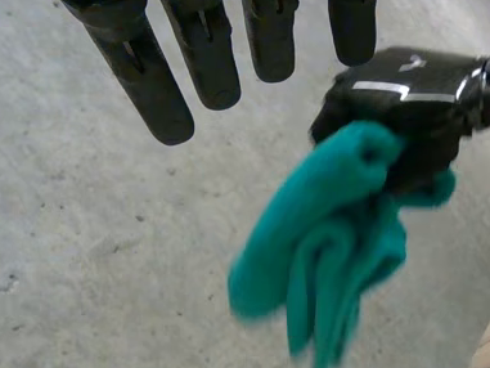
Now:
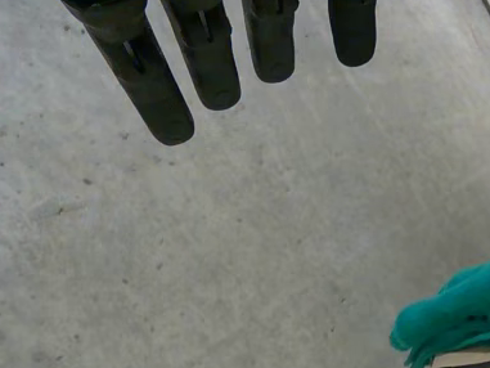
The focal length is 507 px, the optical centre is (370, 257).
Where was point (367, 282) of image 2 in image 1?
[410, 301]
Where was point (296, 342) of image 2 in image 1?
[345, 366]
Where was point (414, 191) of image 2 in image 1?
[451, 206]
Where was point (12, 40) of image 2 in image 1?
[65, 88]
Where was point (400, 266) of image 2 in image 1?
[442, 283]
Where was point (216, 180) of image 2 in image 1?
[260, 209]
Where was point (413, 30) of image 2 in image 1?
[438, 46]
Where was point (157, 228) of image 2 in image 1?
[207, 260]
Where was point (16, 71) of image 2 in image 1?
[70, 117]
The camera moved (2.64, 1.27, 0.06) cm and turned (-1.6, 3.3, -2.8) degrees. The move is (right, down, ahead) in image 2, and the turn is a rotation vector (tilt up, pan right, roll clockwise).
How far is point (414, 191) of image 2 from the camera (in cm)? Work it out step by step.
Match in image 1: (451, 206)
Lens distortion: small
Corrected for the turn = (451, 206) rotated by (1.6, -3.3, 2.8) degrees = (424, 195)
Shift in x = 424 - 414 = 10 px
Pixels from centre = 424 - 370 = 54 px
Depth = (focal length * move right - pixels from centre * move ahead) / shift = (507 * 2.64 - 54 * 0.06) / 10 = (1338.48 - 3.24) / 10 = 1335.24 / 10 = 133.5 cm
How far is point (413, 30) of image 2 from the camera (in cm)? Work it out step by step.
Match in image 1: (438, 46)
Lens distortion: small
Corrected for the turn = (438, 46) rotated by (1.6, -3.3, 2.8) degrees = (420, 34)
Shift in x = 420 - 413 = 7 px, too small to triangulate
Depth by eye ~ 176.2 cm
